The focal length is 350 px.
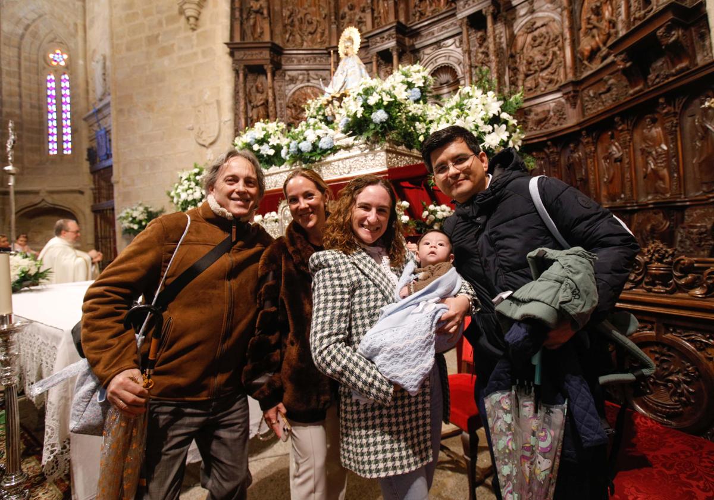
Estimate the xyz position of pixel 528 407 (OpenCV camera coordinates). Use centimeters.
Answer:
(61, 56, 125)

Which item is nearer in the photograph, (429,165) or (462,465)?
(429,165)

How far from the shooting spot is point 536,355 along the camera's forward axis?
123 cm

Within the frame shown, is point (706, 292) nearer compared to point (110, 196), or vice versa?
point (706, 292)

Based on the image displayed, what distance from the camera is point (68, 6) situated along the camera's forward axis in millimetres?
13516

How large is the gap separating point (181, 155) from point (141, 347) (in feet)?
27.6

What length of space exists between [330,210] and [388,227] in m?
0.28

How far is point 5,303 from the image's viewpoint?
180 centimetres

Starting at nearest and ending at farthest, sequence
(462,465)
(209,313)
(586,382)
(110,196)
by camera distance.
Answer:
(586,382)
(209,313)
(462,465)
(110,196)

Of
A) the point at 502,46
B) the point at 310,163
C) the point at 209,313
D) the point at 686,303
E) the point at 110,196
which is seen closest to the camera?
the point at 209,313

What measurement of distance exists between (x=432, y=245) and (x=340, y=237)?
604 millimetres

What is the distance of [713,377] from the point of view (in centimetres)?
175

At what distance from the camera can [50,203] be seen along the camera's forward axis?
13156 mm

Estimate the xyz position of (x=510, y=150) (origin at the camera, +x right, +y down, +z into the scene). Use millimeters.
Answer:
(658, -424, 1502)

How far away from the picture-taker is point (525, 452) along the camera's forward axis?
125 cm

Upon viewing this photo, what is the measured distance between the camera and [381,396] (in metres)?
1.19

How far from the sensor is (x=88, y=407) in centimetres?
141

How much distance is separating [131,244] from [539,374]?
66.6 inches

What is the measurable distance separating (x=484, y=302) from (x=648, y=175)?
15.8 ft

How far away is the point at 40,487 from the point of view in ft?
8.02

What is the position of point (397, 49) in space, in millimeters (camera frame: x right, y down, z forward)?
(893, -4465, 7805)

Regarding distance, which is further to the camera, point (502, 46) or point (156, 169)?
point (156, 169)

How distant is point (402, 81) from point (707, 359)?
9.84 feet
